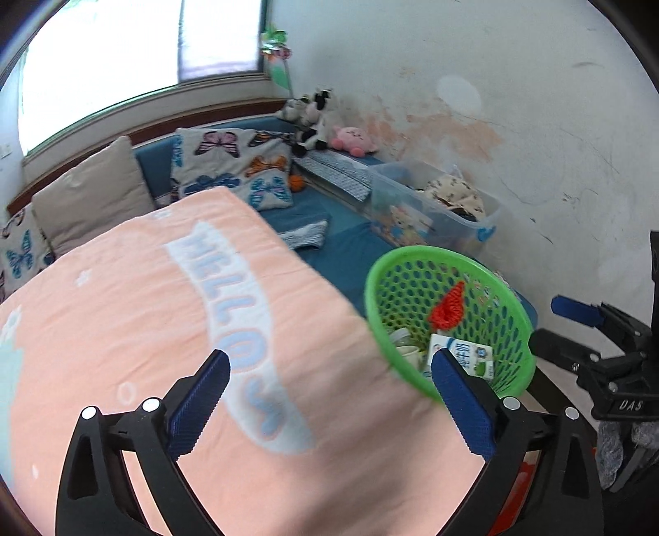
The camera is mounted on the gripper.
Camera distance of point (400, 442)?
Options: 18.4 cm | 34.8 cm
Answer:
18.4 cm
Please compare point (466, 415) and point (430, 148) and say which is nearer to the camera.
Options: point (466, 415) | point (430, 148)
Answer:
point (466, 415)
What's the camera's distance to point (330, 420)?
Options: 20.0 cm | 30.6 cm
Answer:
20.0 cm
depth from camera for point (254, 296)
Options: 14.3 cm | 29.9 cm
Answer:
29.9 cm
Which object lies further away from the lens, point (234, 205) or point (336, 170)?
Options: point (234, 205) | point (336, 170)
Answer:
point (336, 170)
